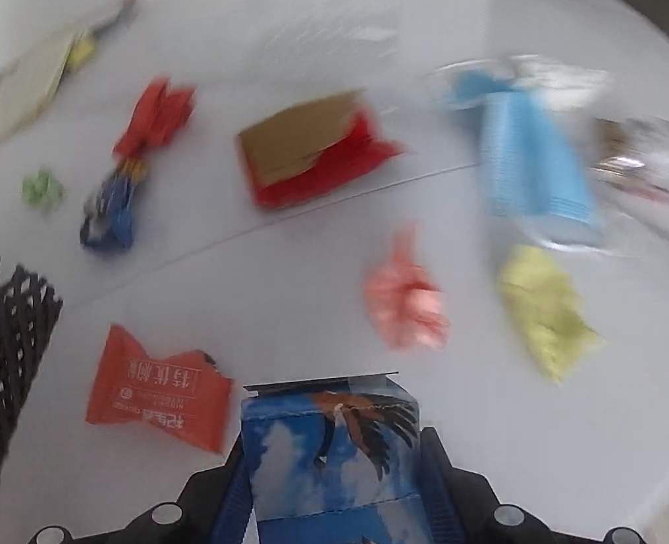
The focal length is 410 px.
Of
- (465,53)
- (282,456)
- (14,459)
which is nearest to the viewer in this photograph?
(282,456)

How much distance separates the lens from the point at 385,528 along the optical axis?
9.2 centimetres

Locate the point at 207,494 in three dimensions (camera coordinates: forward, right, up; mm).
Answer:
(78, -29, -49)

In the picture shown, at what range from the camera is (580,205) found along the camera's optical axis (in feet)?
0.703

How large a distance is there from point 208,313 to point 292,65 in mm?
265

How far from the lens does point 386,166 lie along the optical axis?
0.269m

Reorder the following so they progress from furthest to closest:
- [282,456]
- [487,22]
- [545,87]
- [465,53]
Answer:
[487,22] > [465,53] > [545,87] > [282,456]

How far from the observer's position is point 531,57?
303 mm

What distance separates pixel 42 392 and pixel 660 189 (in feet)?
1.440

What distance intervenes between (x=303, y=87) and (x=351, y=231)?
17.2cm

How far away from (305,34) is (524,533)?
0.468m

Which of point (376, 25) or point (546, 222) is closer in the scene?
point (546, 222)

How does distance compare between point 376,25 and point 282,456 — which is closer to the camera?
point 282,456

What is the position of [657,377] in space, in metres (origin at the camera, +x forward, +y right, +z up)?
(0.172, 0.185, -0.051)

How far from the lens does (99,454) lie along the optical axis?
0.190 m

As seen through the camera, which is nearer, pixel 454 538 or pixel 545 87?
pixel 454 538

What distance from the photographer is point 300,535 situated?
0.296 feet

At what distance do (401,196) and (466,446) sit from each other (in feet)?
0.507

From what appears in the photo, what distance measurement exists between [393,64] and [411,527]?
36.2 cm

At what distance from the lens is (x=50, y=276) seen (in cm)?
26.9

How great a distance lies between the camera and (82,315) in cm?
24.3

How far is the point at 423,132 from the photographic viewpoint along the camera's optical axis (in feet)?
0.935

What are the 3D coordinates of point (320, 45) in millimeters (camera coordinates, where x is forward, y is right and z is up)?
(378, -15, 239)
